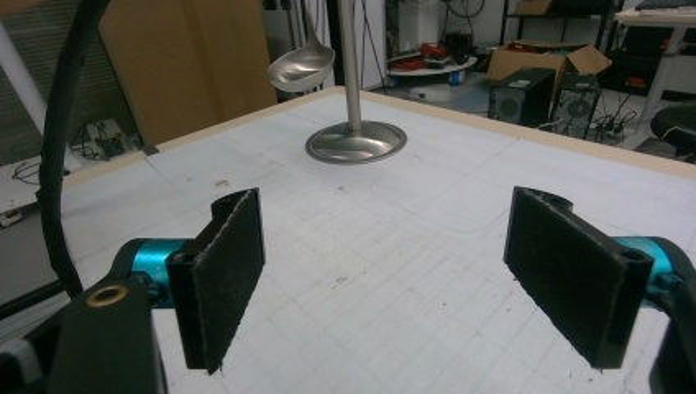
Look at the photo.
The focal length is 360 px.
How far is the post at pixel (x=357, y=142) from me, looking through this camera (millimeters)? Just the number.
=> 502
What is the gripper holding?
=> Nothing, it's open and empty
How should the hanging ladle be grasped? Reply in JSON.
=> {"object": "ladle", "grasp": "close the jaws on the handle", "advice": "lift it gently off its stand without knocking the stand over"}
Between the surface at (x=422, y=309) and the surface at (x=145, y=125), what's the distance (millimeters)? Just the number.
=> 1870
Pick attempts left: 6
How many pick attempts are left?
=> 6 attempts
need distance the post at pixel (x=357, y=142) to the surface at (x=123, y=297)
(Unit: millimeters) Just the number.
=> 453
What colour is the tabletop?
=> White
